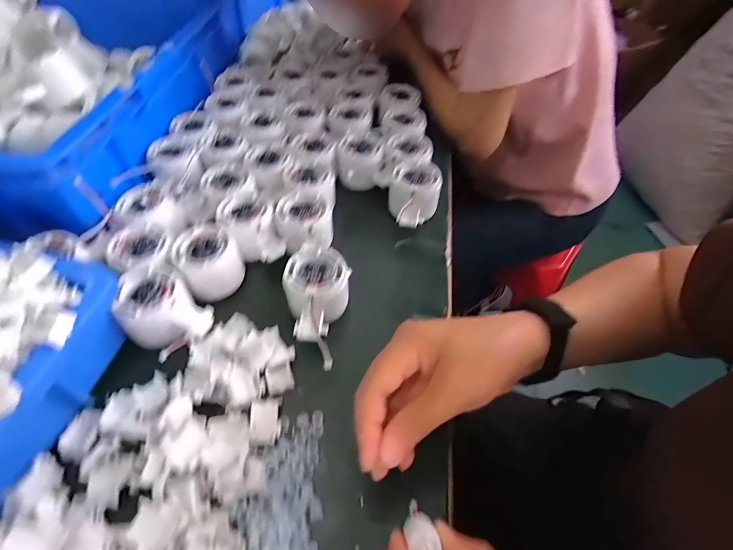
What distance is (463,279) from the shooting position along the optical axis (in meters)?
0.903

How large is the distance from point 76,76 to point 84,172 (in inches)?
5.43

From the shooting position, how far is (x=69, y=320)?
265mm

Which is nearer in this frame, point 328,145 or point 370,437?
point 370,437

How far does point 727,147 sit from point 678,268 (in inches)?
61.09

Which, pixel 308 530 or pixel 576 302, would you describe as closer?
pixel 308 530

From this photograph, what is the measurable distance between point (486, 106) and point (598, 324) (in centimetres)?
34.2

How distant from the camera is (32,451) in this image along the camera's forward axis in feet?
0.876

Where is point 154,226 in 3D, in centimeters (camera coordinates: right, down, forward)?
(-21.0, -4.8, 38.0)

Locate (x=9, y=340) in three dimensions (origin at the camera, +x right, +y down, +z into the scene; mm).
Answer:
(-227, 42, 244)

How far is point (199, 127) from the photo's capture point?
0.508 metres

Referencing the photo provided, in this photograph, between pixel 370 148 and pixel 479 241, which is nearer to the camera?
pixel 370 148

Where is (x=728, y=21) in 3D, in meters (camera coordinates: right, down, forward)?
(1.279, -0.894, 1.353)

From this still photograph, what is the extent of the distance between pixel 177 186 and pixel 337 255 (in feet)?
0.637

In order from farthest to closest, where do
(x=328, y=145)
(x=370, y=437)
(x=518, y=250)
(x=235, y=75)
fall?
(x=518, y=250)
(x=235, y=75)
(x=328, y=145)
(x=370, y=437)

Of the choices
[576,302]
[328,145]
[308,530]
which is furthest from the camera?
[328,145]

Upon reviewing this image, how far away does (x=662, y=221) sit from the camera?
5.104ft

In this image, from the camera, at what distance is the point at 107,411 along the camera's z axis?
0.998 ft

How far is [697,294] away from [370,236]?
296 mm

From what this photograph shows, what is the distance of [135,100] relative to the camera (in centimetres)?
42.1

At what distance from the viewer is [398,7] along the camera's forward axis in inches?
20.57

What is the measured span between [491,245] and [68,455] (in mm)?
731

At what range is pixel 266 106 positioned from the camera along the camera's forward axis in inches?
21.32
